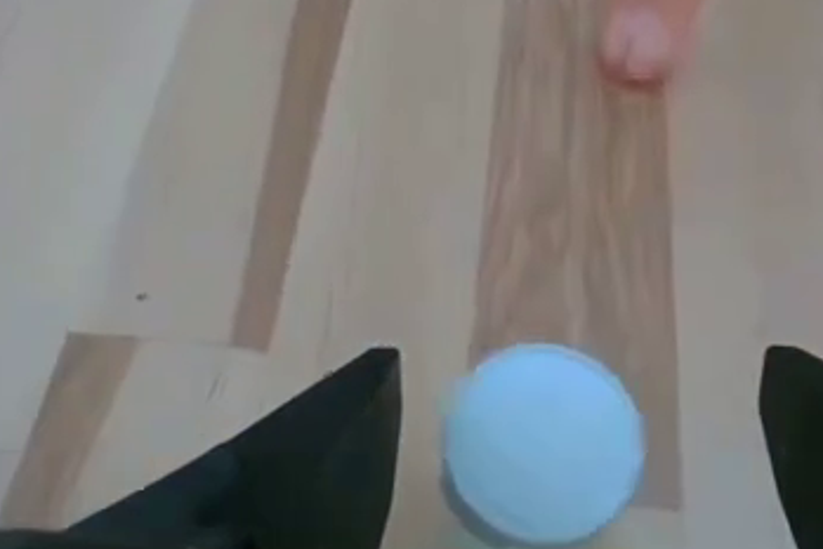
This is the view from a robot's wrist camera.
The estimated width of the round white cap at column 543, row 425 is 25 millimetres.
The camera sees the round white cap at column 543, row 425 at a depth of 98 millimetres.
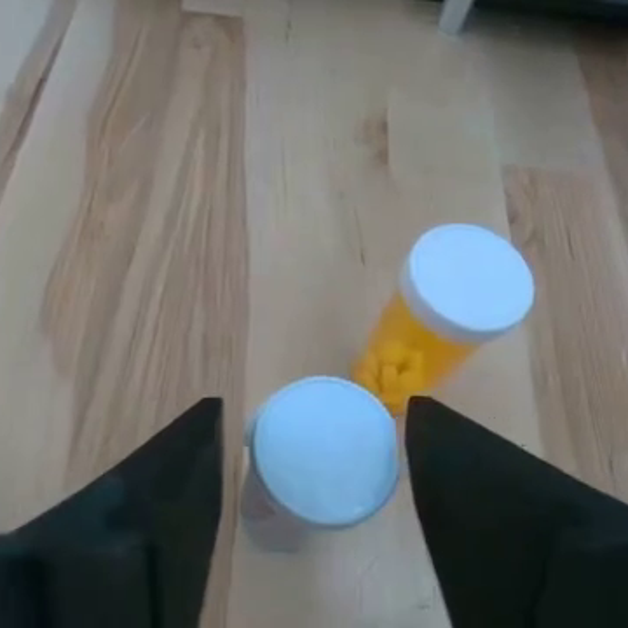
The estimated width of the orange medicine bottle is 23 millimetres.
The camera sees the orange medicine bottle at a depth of 114 millimetres.
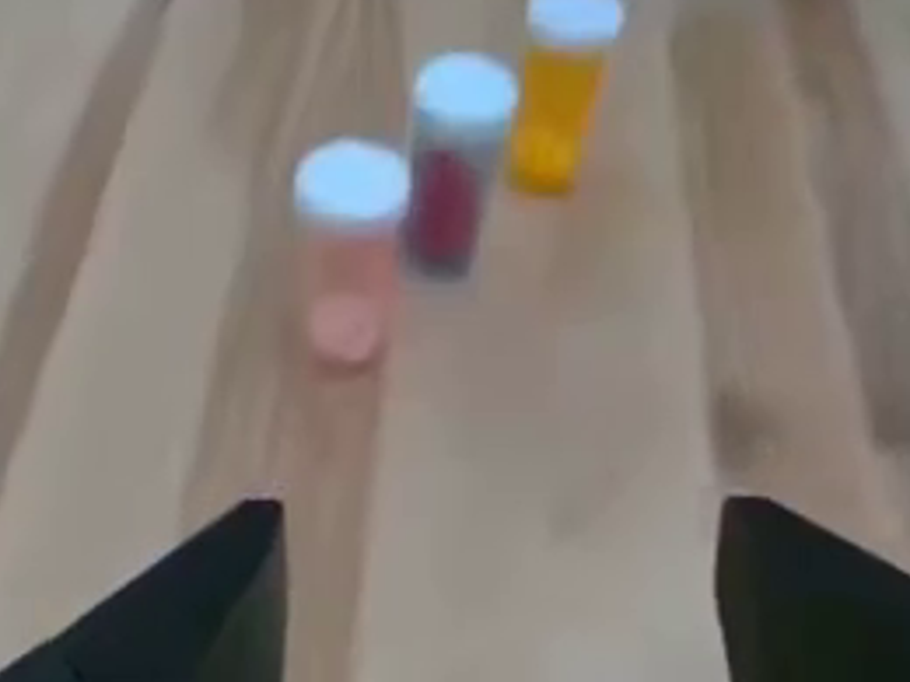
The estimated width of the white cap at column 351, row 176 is 26 millimetres.
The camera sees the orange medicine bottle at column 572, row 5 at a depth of 313 millimetres.
